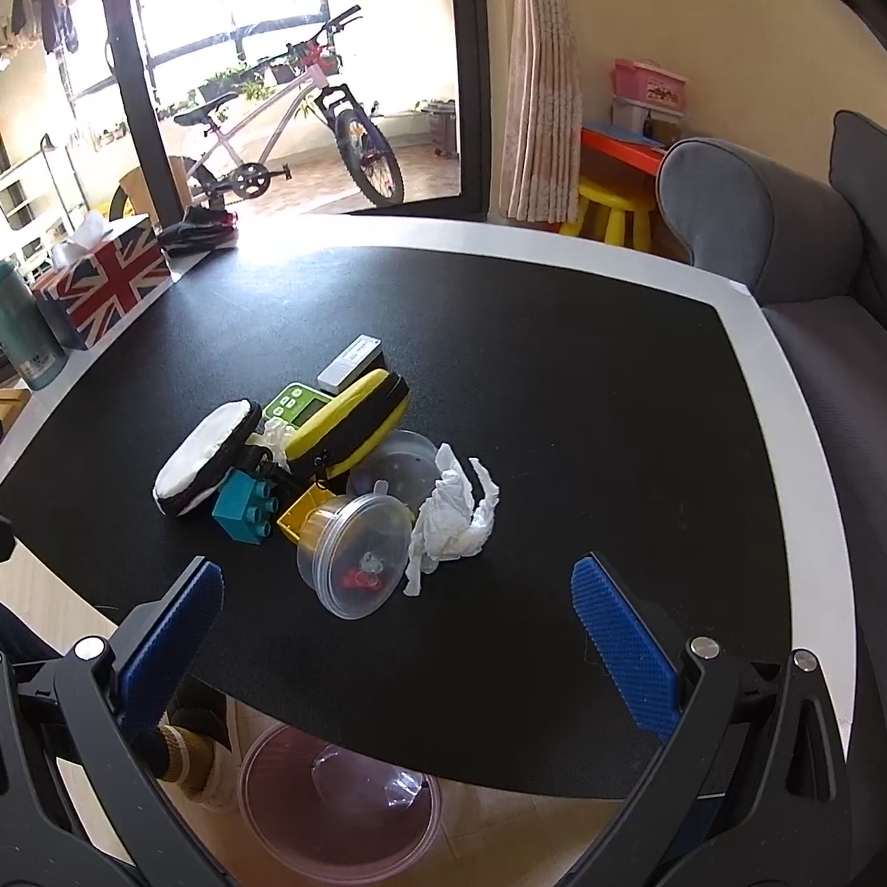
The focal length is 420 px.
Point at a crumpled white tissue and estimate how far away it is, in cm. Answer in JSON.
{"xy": [449, 522], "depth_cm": 18.9}
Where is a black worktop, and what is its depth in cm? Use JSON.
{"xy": [533, 355], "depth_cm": 30.8}
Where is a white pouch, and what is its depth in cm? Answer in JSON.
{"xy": [203, 464], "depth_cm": 21.0}
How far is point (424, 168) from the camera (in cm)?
198.8
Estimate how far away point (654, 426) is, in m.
0.256
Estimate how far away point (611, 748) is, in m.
0.140
